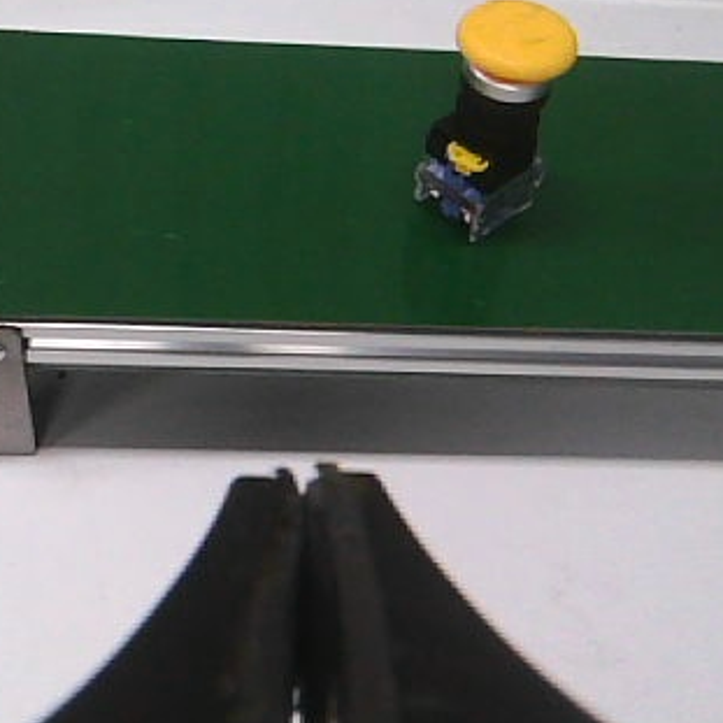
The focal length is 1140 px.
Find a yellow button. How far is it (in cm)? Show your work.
Position in the image: (514, 38)
Edges: (459, 41), (577, 41)
Apparent span = 577 − 459 = 118 px
Physical span ≈ 3.7 cm
Depth = focal length × physical span / apparent span = 1140 × 3.7 / 118 = 35.7 cm
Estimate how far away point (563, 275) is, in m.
0.385
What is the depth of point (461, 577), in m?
0.386
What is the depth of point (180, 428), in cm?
41.5
